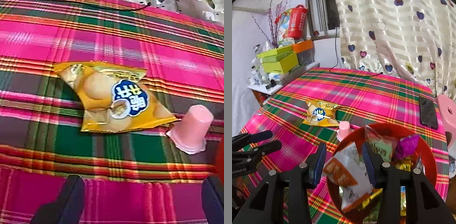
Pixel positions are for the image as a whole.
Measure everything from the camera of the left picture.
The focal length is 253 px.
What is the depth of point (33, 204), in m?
0.179
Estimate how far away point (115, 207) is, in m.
0.200
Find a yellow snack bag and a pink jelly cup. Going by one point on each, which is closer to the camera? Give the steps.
Yellow snack bag: at (110, 98), depth: about 23.0 cm
Pink jelly cup: at (192, 126), depth: about 25.5 cm
Compare the depths: 23.0 < 25.5
Closer to the camera: yellow snack bag
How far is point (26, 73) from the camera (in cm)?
28.5
